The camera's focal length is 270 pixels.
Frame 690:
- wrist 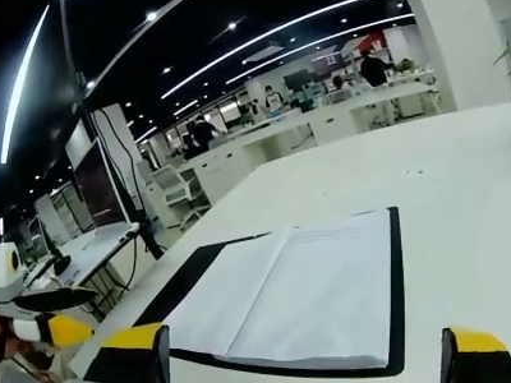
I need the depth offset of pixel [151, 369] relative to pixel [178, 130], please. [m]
Something like -5.941 meters.
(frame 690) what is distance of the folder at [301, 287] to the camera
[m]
Maybe 0.341 meters.
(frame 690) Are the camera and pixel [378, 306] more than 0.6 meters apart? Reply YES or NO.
NO
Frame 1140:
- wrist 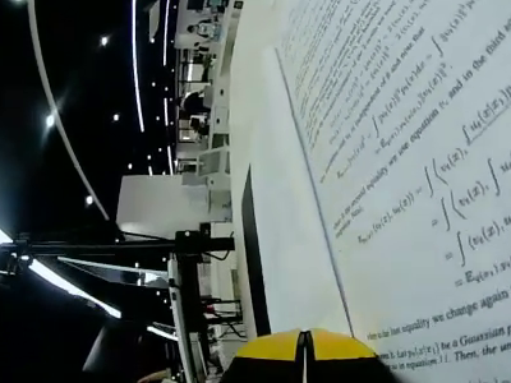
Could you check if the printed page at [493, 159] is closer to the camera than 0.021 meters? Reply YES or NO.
NO
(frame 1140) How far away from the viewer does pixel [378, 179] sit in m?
0.075 meters or so.
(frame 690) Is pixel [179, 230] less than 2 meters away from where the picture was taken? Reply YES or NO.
NO
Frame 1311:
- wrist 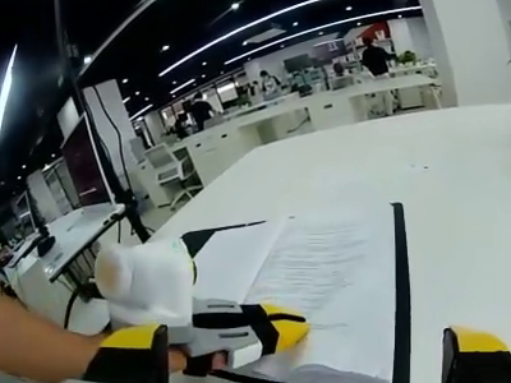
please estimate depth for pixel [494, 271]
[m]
Maybe 0.198 meters.
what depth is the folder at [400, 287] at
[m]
Its depth is about 0.249 meters.
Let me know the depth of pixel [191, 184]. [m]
The camera is 3.534 meters from pixel [191, 184].
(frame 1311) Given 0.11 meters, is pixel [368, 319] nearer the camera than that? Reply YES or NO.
NO
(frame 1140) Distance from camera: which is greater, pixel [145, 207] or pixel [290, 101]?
pixel [145, 207]
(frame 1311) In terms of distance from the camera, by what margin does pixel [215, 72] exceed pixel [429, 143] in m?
5.115 meters more distance.
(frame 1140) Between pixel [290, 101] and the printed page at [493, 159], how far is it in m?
Around 0.141 meters, point to point.
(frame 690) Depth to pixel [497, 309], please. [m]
Its depth is about 0.163 meters.
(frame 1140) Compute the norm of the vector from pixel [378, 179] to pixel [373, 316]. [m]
It comes to 0.045 meters.
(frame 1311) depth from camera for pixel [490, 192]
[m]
It's roughly 0.313 meters from the lens.
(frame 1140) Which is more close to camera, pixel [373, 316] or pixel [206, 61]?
Pretty sure it's pixel [373, 316].
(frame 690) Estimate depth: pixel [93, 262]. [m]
0.565 meters.
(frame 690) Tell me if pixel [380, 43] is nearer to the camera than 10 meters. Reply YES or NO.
YES
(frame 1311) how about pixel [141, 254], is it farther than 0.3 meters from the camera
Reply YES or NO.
NO
